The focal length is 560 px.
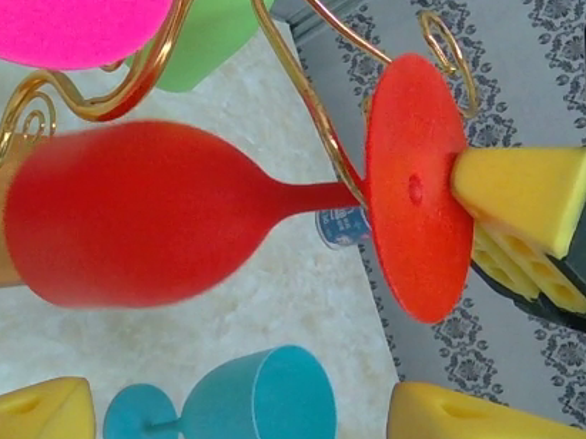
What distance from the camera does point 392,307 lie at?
0.88 meters

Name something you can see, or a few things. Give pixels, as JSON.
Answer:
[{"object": "blue glass", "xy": [247, 416]}]

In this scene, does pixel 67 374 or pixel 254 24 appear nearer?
pixel 254 24

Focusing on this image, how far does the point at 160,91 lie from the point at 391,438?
562 mm

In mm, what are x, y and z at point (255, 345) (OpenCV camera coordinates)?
(-40, 133, 595)

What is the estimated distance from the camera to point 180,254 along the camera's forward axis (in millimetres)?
192

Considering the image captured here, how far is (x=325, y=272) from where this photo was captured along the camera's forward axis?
2.433ft

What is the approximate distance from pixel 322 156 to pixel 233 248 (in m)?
0.65

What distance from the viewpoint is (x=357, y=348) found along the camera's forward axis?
0.74 metres

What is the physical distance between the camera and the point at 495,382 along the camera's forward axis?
0.79m

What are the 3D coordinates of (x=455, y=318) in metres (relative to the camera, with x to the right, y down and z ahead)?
(0.228, 0.140, 0.823)

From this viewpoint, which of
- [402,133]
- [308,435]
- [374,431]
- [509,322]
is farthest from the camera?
[509,322]

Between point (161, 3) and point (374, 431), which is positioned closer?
point (161, 3)

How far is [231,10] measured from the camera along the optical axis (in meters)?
0.30

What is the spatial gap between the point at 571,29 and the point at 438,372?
0.49m

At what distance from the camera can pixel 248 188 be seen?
0.629 feet

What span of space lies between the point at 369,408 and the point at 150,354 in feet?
1.13

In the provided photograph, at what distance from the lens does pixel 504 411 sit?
0.269 feet
